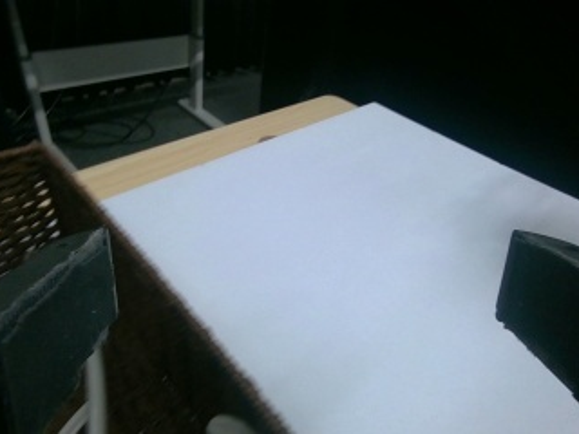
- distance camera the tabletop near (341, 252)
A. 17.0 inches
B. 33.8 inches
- A
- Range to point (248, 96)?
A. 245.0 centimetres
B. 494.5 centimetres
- A
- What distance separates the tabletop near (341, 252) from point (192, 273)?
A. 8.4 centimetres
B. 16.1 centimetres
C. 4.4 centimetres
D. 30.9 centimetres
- B
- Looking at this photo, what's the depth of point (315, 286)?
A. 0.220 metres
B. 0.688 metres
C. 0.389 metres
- C
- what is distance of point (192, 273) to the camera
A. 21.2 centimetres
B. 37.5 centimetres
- B
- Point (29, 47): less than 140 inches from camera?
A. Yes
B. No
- A
